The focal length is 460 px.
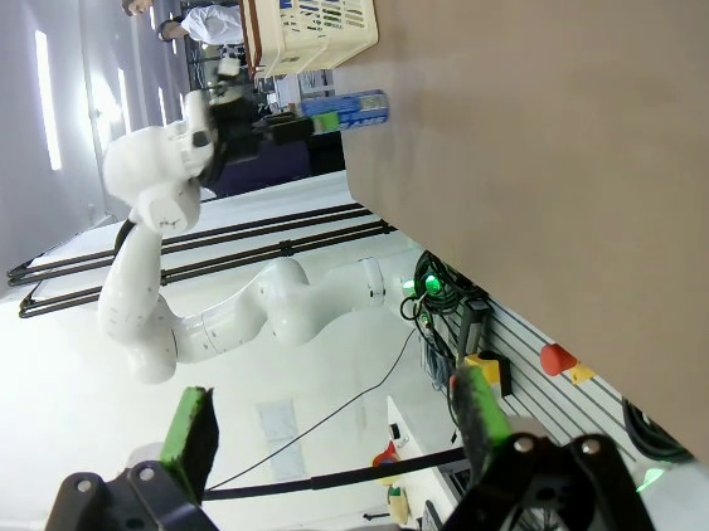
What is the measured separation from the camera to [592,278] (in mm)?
341

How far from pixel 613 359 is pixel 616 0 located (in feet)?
0.899

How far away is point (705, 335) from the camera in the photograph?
22.9cm

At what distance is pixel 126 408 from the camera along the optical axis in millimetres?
1935

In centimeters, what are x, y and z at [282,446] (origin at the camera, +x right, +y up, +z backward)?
(-39.7, -101.4, -238.7)

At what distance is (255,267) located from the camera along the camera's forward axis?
1.768m

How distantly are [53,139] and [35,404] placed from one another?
74.70 inches

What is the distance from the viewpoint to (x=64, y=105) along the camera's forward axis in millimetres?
2860

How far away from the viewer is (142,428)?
6.559ft

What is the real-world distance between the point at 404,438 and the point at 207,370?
125.1cm

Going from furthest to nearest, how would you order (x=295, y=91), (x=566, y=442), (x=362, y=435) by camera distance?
(x=295, y=91)
(x=362, y=435)
(x=566, y=442)

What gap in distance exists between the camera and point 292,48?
674 millimetres

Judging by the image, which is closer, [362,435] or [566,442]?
[566,442]

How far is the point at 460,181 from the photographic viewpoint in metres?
0.550

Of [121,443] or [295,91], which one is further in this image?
[295,91]

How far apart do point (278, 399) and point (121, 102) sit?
3.695 m

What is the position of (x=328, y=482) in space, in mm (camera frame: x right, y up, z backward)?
(-41, -354, -683)

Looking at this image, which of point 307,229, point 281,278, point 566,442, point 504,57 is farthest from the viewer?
point 307,229

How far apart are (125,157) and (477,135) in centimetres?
47.1

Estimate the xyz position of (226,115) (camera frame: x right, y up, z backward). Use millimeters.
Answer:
(-178, 210, -592)

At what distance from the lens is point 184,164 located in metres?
0.586

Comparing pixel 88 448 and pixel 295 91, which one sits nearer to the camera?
pixel 88 448

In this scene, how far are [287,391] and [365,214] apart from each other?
106.9cm
